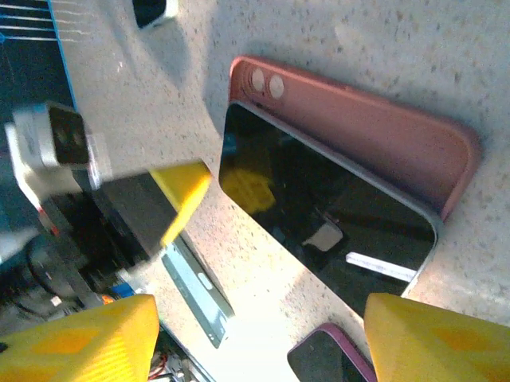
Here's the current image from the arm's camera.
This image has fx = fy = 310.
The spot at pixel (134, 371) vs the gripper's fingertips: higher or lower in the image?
Lower
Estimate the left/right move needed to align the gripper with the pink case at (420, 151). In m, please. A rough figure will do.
Right: 0.07 metres
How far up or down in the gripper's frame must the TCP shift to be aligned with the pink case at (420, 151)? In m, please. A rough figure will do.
Up: 0.03 metres
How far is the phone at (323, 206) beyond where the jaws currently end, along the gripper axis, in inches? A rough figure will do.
3 inches
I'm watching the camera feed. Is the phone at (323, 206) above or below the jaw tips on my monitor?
Above
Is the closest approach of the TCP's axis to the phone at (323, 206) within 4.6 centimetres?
Yes
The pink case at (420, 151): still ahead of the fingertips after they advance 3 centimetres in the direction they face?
Yes
